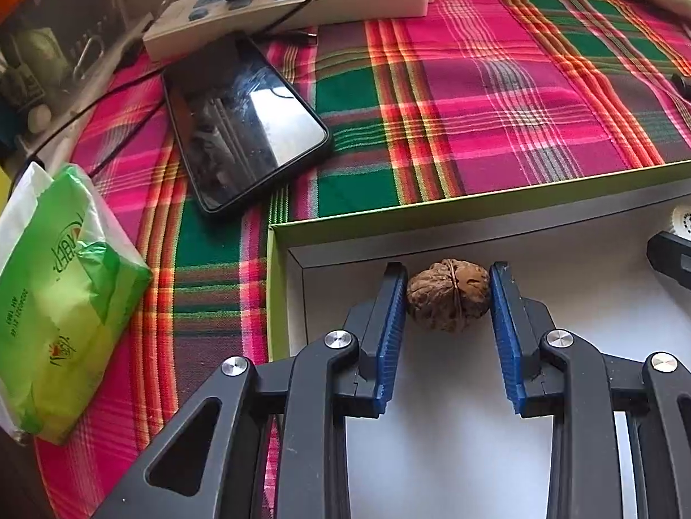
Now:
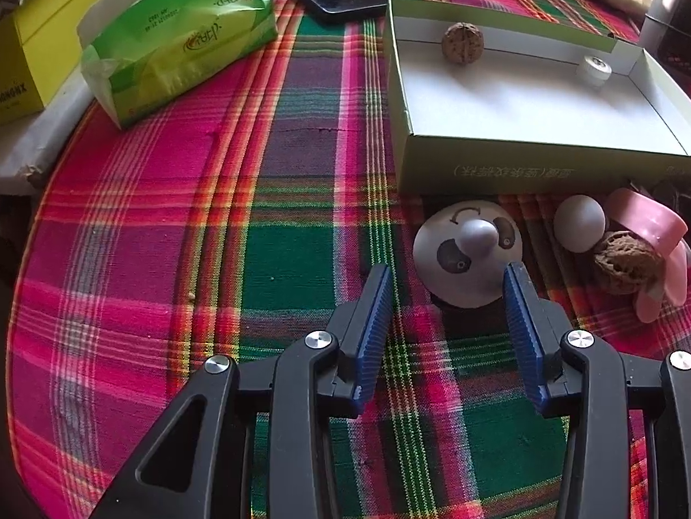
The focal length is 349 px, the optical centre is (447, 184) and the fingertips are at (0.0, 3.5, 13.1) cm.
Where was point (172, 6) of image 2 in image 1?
[18, 291]
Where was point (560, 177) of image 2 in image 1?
out of view
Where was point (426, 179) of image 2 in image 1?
out of view
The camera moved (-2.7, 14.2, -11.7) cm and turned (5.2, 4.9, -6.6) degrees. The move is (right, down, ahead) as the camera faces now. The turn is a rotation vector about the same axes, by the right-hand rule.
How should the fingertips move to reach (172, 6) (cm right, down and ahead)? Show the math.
In image 1: (18, 291)
Lens distortion: too large to triangulate
Depth by eye ≈ 14.6 cm
Right of the camera ≈ -17.3 cm
Down from the camera ≈ -11.2 cm
From the fingertips = (right, down, depth) - fingertips = (-17.3, -11.2, 14.6) - (0.0, 3.5, 13.1) = (-17.3, -14.7, 1.5) cm
Between the fingers? no
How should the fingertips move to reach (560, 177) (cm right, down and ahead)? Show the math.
In image 1: out of view, so can't triangulate
Depth by eye ≈ 15.9 cm
Right of the camera ≈ 5.3 cm
Down from the camera ≈ -0.3 cm
From the fingertips = (right, down, depth) - fingertips = (5.3, -0.3, 15.9) - (0.0, 3.5, 13.1) = (5.3, -3.8, 2.8) cm
Between the fingers? no
